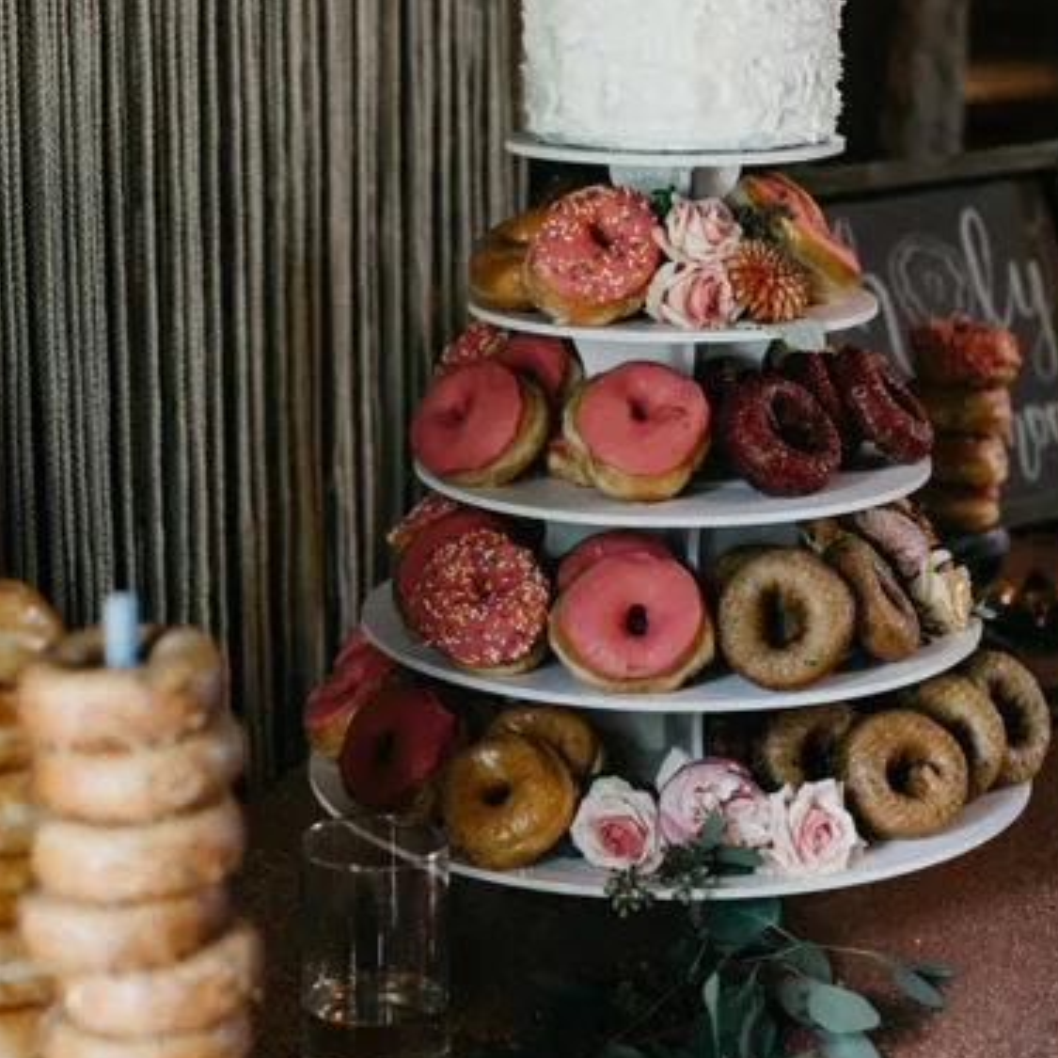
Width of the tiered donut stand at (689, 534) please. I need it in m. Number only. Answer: 0.42
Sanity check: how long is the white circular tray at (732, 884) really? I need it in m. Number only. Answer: 0.38
